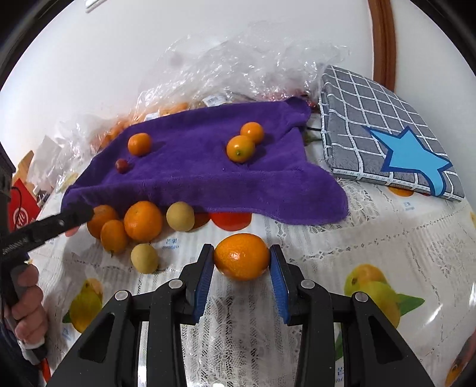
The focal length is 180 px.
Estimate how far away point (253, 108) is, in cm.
28.3
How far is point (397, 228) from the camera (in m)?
0.125
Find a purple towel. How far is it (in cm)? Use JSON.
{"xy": [187, 165], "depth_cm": 22.7}
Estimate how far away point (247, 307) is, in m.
0.111
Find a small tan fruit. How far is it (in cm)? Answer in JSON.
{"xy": [181, 216], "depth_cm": 15.1}
